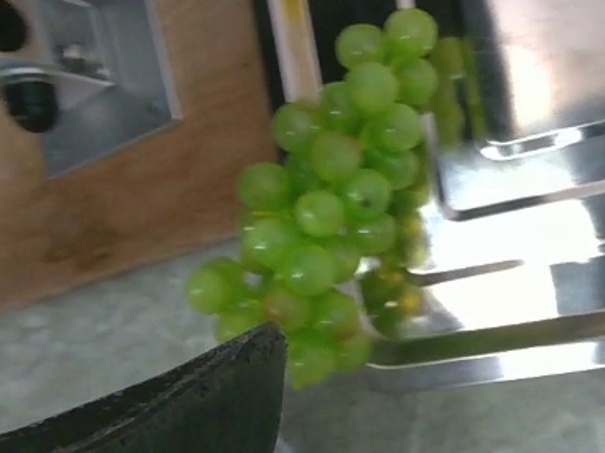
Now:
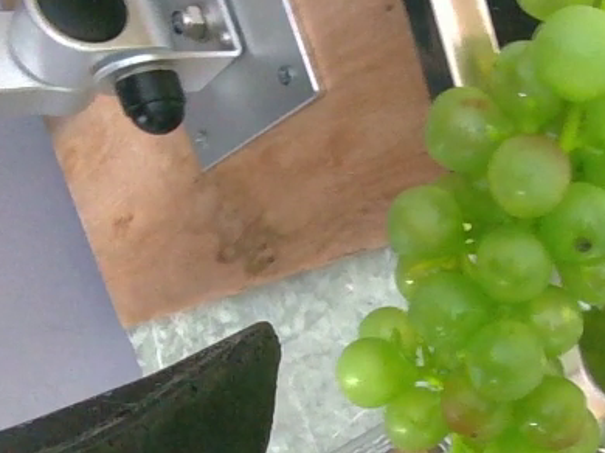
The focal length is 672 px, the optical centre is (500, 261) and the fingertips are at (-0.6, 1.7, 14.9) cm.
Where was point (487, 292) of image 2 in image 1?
[301, 228]
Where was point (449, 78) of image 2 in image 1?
[286, 108]
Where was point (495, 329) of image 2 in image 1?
[305, 249]
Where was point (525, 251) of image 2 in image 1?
[328, 203]
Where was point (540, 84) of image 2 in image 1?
[347, 103]
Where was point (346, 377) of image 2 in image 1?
[192, 289]
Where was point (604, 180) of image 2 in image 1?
[380, 169]
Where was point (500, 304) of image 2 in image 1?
[309, 236]
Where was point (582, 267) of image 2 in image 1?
[363, 222]
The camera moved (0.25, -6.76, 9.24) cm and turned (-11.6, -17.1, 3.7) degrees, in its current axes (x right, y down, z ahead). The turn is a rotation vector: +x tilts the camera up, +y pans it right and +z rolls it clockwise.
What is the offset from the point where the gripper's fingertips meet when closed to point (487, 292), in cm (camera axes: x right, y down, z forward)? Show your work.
In image 1: (301, 228)
Lens distortion: small
With the camera's turn undone = (301, 228) rotated by (11.6, 17.1, -3.7) degrees = (499, 98)
Disparity in y = 98 - 292 = -194 px
Pixels from centre = 98 - 261 = -163 px
Depth = (focal length · move down - pixels from centre · move ahead) / disparity = (672 · (-6.76) - (-163) · 9.24) / (-194) = (-4542.72 - (-1506.12)) / (-194) = -3036.6 / (-194) = 15.7 cm
Right of the camera = (x - centre x) · depth / focal length = (487 - 500) · 15.7 / 672 = -0.3 cm
Down from the camera = (y - centre y) · depth / focal length = (292 - 261) · 15.7 / 672 = 0.7 cm
From the fingertips = (right, down, depth) - fingertips = (-0.3, 0.7, 15.7) - (-0.6, 1.7, 14.9) = (0.3, -1.0, 0.8) cm
Between the fingers? maybe
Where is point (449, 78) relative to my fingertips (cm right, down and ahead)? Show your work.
In image 1: (286, 108)
Lens distortion: small
With the camera's turn undone = (286, 108) rotated by (11.6, 17.1, -3.7) degrees = (473, -24)
Disparity in y = -24 - 78 = -102 px
Pixels from centre = -24 - 261 = -285 px
Depth = (focal length · move down - pixels from centre · move ahead) / disparity = (672 · (-6.76) - (-285) · 9.24) / (-102) = (-4542.72 - (-2633.4)) / (-102) = -1909.32 / (-102) = 18.7 cm
Right of the camera = (x - centre x) · depth / focal length = (449 - 500) · 18.7 / 672 = -1.4 cm
Down from the camera = (y - centre y) · depth / focal length = (78 - 261) · 18.7 / 672 = -5.1 cm
From the fingertips = (right, down, depth) - fingertips = (-1.4, -5.1, 18.7) - (-0.6, 1.7, 14.9) = (-0.8, -6.8, 3.8) cm
Between the fingers? no
